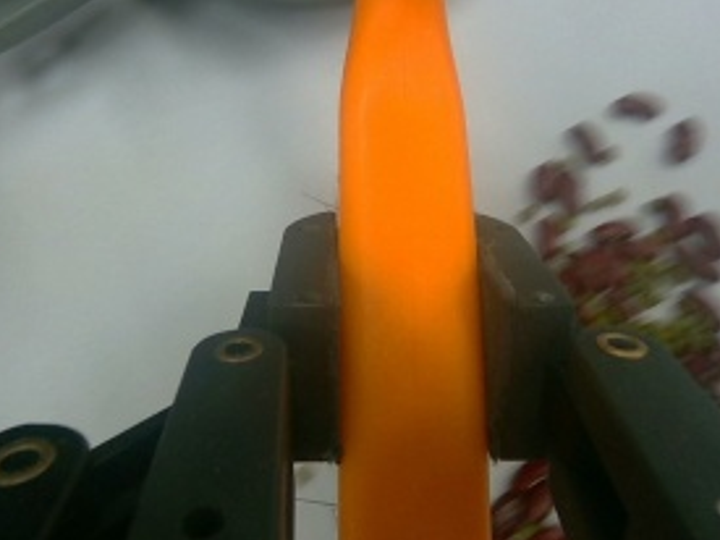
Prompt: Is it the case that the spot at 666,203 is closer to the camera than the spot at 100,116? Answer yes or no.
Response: Yes

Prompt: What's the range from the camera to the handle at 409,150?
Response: About 8.4 centimetres

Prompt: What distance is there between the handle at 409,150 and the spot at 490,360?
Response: About 3.3 centimetres

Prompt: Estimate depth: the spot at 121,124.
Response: About 24.2 centimetres

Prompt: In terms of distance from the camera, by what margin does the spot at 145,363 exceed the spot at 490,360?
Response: About 11.8 centimetres

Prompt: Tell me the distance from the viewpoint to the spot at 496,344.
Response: About 8.2 centimetres

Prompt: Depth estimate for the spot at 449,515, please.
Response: About 8.1 centimetres

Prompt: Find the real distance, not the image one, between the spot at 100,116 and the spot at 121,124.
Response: About 1.2 centimetres

